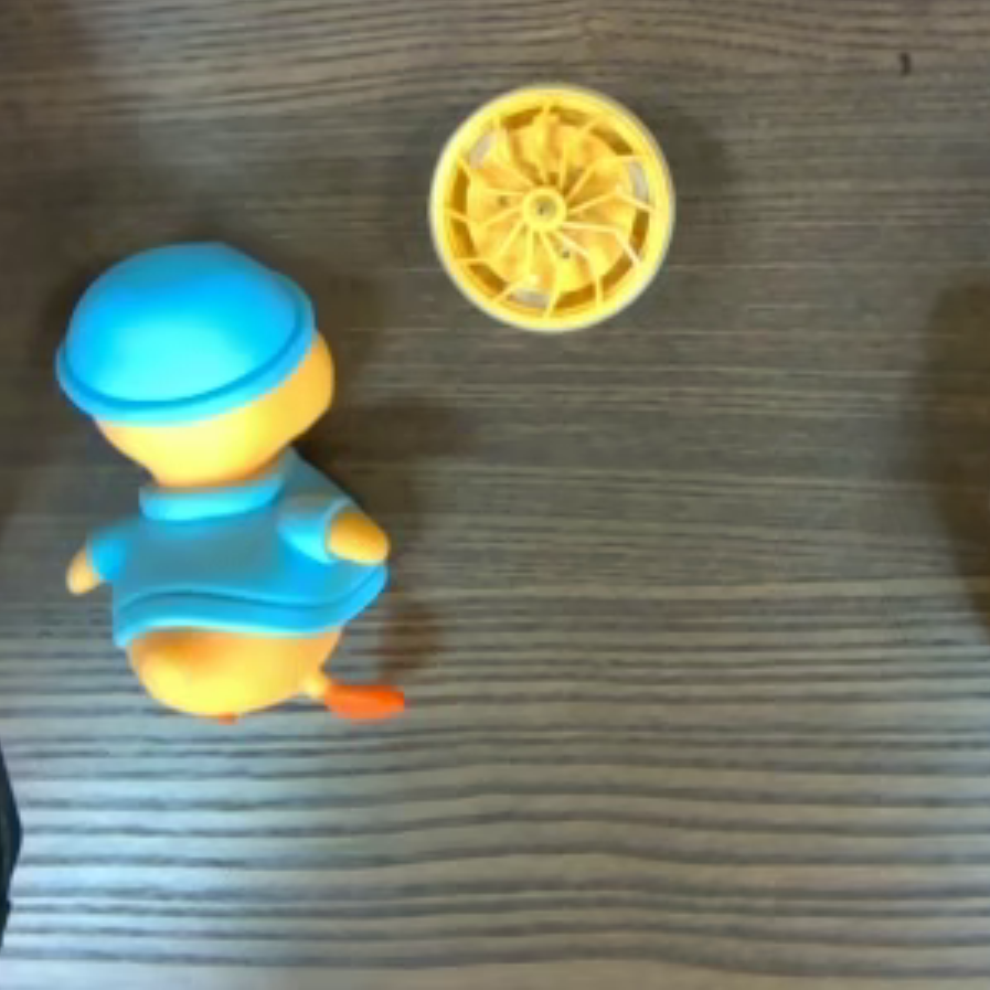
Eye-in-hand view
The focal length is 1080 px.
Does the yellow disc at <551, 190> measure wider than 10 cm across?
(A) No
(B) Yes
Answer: (A)
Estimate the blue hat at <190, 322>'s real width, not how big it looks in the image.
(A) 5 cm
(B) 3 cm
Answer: (A)
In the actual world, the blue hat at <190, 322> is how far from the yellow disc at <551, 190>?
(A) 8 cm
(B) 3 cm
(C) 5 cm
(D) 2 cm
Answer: (A)
